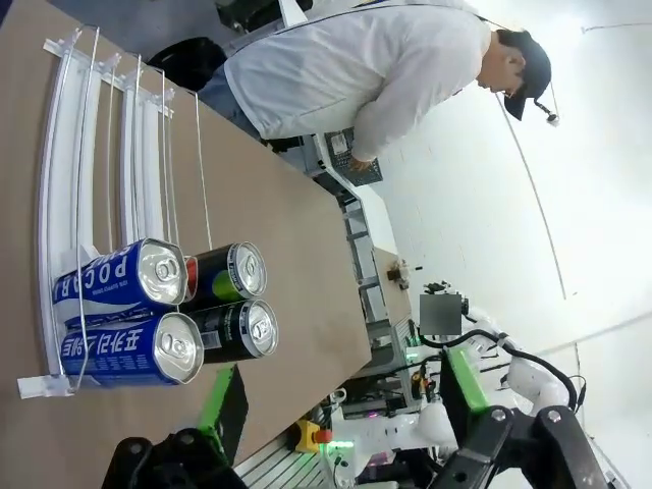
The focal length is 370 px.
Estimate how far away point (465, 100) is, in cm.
466.9
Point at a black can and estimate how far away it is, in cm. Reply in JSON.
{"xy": [238, 331], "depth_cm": 32.2}
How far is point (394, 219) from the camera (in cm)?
502.6
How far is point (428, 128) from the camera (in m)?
4.871
